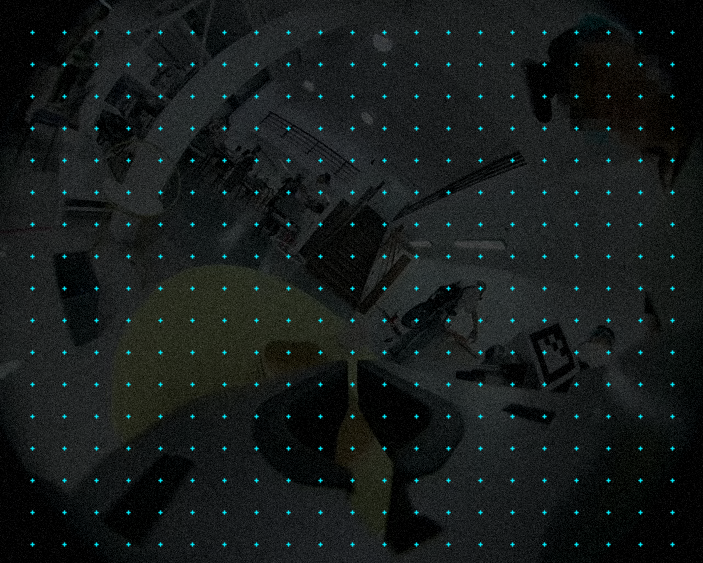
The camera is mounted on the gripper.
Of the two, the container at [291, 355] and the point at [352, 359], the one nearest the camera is the container at [291, 355].
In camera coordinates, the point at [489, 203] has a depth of 1.753m.
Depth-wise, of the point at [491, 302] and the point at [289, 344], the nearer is the point at [289, 344].
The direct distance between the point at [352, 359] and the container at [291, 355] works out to 0.234m.
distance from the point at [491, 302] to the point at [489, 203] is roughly 1.434m
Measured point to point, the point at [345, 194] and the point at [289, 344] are 2.616m apart.
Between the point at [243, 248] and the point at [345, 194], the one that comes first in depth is the point at [243, 248].
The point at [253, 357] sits 0.218m from the camera.
